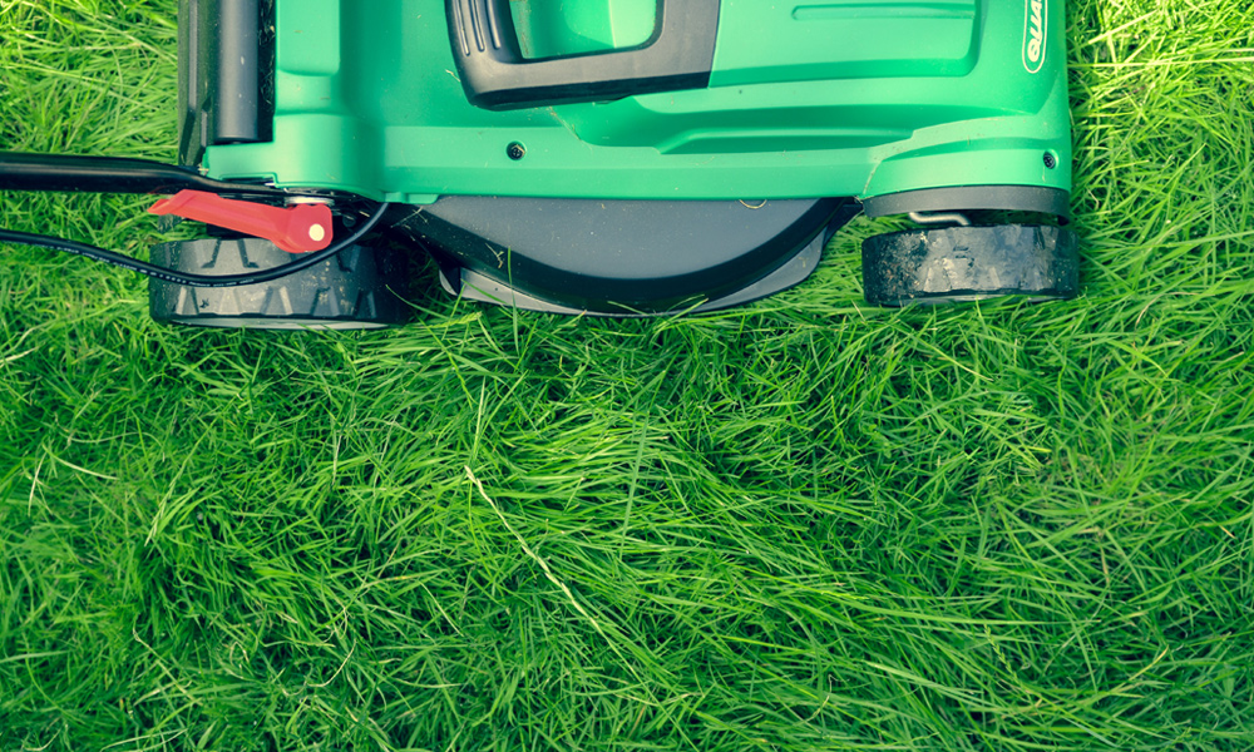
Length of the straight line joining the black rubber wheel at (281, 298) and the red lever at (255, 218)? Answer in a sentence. The red lever at (255, 218) lies at a distance from the black rubber wheel at (281, 298) of about 6.1 centimetres.
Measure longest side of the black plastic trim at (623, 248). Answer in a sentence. The estimated length of the black plastic trim at (623, 248) is 29.8 centimetres.
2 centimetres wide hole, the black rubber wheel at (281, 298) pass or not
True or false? False
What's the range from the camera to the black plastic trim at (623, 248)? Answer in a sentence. In camera coordinates, the black plastic trim at (623, 248) has a depth of 57.4 centimetres.
